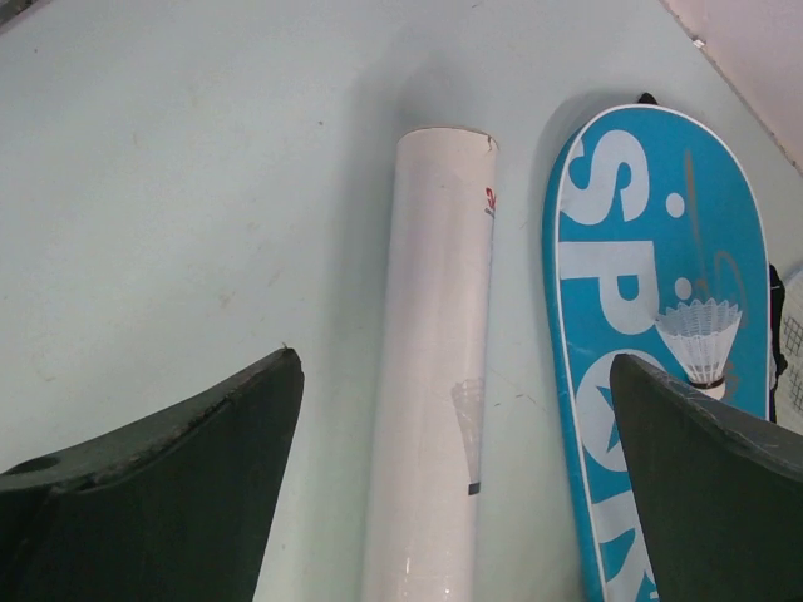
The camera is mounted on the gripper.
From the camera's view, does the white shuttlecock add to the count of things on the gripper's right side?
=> yes
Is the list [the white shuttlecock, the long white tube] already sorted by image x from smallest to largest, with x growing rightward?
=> no
